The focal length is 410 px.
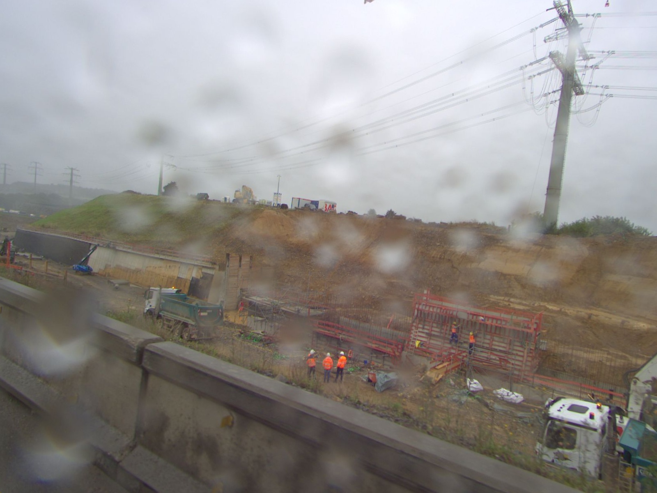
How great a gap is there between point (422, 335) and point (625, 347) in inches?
780

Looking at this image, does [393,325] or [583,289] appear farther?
[583,289]

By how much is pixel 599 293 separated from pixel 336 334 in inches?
1349

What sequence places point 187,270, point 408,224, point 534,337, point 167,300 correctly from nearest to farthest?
point 534,337, point 167,300, point 187,270, point 408,224

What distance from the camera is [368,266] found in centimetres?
5976

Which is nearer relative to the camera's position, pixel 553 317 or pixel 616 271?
pixel 553 317

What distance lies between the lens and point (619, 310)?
44.2 meters

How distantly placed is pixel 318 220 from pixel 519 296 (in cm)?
3758

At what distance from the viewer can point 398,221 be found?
68.1 meters

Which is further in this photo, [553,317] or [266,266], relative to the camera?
[266,266]

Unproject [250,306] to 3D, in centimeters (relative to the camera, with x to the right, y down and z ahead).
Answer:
(-893, 667, 4716)

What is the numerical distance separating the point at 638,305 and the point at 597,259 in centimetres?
903

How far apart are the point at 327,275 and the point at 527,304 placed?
91.9ft

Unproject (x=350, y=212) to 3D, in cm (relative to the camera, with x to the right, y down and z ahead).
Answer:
(397, -592, 7408)

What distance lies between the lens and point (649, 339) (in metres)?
36.9

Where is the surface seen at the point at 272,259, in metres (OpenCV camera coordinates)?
(-8.61, 1.96, 63.63)

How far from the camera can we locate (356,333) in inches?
1657

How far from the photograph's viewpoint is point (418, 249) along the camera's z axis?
2466 inches

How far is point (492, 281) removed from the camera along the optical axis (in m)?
52.8

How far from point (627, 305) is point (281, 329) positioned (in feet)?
127

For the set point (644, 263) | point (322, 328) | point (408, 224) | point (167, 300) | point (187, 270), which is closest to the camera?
point (167, 300)

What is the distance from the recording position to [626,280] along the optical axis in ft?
153

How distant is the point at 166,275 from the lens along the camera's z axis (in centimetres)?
6284
